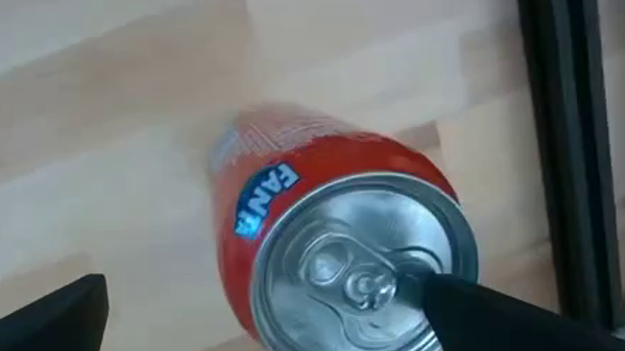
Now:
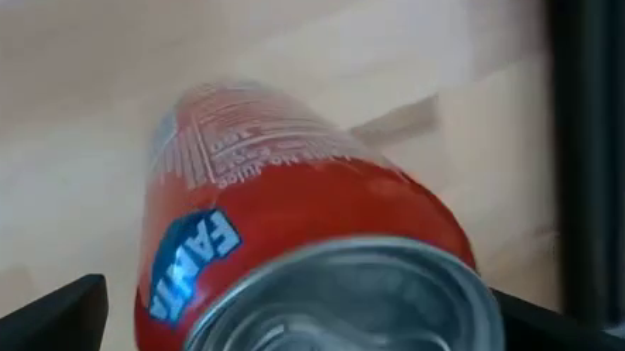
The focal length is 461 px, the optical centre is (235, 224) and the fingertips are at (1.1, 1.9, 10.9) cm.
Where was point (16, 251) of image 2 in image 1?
[86, 239]
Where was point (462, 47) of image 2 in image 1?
[457, 79]
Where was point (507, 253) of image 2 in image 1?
[510, 260]
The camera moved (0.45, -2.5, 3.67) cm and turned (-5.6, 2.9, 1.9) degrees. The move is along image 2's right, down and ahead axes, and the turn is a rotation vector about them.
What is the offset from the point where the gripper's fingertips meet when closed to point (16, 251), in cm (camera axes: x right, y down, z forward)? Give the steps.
Same point in image 1: (86, 239)
Lens distortion: small
Corrected for the turn = (86, 239) rotated by (5.6, -2.9, -1.9) degrees = (59, 199)
Shift in y = 199 - 251 = -52 px
Pixels from centre = 199 - 224 = -25 px
Depth = (focal length · move down - pixels from centre · move ahead) / shift = (461 · (-2.5) - (-25) · 3.67) / (-52) = (-1152.5 - (-91.75)) / (-52) = -1060.75 / (-52) = 20.4 cm
Right of the camera = (x - centre x) · depth / focal length = (16 - 235) · 20.4 / 461 = -9.7 cm
Down from the camera = (y - centre y) · depth / focal length = (251 - 224) · 20.4 / 461 = 1.2 cm
From the fingertips = (right, down, depth) - fingertips = (-9.7, 1.2, 20.4) - (1.1, 1.9, 10.9) = (-10.8, -0.7, 9.5) cm
If I closed now, would that point be between the fingertips? no
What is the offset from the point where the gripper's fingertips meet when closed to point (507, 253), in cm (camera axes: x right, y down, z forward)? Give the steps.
Same point in image 1: (510, 260)
Lens distortion: small
Corrected for the turn = (510, 260) rotated by (5.6, -2.9, -1.9) degrees = (479, 206)
Shift in y = 206 - 253 = -47 px
Pixels from centre = 206 - 224 = -18 px
Depth = (focal length · move down - pixels from centre · move ahead) / shift = (461 · (-2.5) - (-18) · 3.67) / (-47) = (-1152.5 - (-66.06)) / (-47) = -1086.44 / (-47) = 23.1 cm
Right of the camera = (x - centre x) · depth / focal length = (507 - 235) · 23.1 / 461 = 13.6 cm
Down from the camera = (y - centre y) · depth / focal length = (253 - 224) · 23.1 / 461 = 1.5 cm
From the fingertips = (right, down, depth) - fingertips = (13.6, 1.5, 23.1) - (1.1, 1.9, 10.9) = (12.5, -0.4, 12.2) cm
If I closed now, would that point be between the fingertips? no
